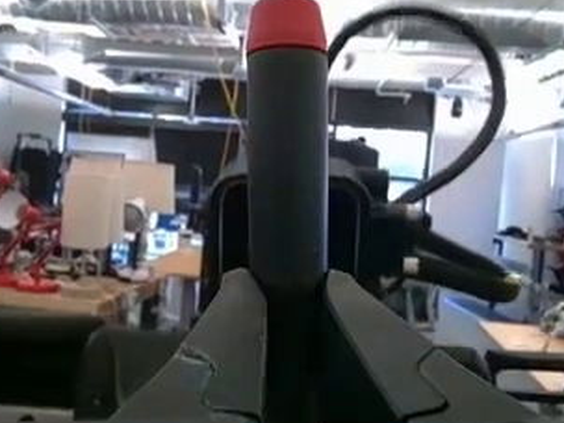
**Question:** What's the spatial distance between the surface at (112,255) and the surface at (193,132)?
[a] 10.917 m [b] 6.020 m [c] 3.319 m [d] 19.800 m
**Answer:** c

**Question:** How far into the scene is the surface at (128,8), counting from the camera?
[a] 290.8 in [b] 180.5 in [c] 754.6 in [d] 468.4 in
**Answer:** b

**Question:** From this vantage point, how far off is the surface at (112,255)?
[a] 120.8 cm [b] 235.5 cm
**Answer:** b

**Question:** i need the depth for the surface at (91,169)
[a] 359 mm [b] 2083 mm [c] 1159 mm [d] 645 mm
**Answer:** b

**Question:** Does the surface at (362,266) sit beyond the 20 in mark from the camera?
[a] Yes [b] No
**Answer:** b

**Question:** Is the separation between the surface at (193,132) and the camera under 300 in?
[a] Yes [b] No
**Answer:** a

